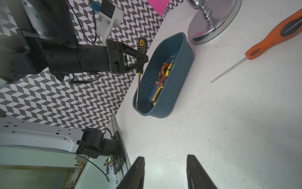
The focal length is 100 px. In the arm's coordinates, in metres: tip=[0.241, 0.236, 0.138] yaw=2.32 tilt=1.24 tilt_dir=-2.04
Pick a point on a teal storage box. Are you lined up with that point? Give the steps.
Teal storage box: at (183, 54)
Spot straight below the gripper: (159, 158)
Offset right in the picture ≈ 0.009 m
Offset up in the picture ≈ 0.224 m
Picture right, in the arm's axes = (cos(yaw), sin(yaw)) = (cos(2.32), sin(2.32)) = (-0.681, 0.732)
Picture up, in the arm's axes = (-sin(yaw), cos(yaw)) = (-0.732, -0.681)
Move = offset right × picture right + offset up × picture up = 0.009 × (-0.681, 0.732) + 0.224 × (-0.732, -0.681) = (-0.170, -0.146) m
New position = tip + move = (0.241, 0.236) + (-0.170, -0.146) = (0.071, 0.090) m
Distance to move = √((-0.170)² + (-0.146)²) = 0.224 m
Lined up (within 0.02 m)? 0.224 ≥ 0.02, so no
